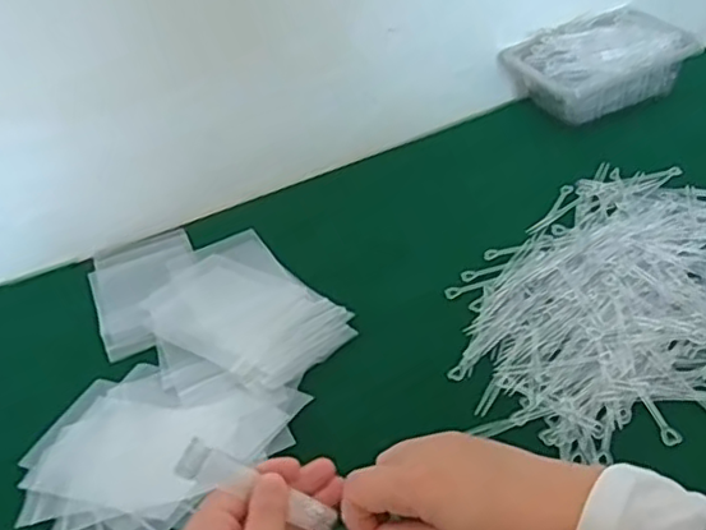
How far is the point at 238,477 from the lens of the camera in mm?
409

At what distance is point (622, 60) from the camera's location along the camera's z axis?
70.3 centimetres

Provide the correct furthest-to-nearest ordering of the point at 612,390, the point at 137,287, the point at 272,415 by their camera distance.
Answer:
1. the point at 137,287
2. the point at 272,415
3. the point at 612,390

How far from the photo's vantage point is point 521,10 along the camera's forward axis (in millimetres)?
790

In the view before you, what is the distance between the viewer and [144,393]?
1.878ft

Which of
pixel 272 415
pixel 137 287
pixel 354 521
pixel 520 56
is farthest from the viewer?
pixel 520 56

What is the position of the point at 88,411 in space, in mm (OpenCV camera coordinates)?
(-184, 106, 573)

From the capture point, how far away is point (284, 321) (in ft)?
1.943

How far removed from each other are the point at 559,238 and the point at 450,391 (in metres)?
0.173

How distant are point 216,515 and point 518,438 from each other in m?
0.196

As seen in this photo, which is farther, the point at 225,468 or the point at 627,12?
the point at 627,12

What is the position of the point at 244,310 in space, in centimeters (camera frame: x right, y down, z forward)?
(-8.2, 3.7, 61.2)

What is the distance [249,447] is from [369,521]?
140 mm

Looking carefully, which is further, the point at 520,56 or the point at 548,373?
the point at 520,56

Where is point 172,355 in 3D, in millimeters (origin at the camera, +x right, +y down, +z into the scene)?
(-133, 70, 599)

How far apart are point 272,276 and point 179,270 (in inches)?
3.54

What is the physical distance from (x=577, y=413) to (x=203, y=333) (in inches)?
11.55

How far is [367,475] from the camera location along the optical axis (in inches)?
15.06

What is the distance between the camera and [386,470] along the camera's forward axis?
0.379 meters

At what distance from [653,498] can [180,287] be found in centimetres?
43.4

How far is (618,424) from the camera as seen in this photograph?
1.502 ft

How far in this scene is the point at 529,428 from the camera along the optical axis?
0.480m
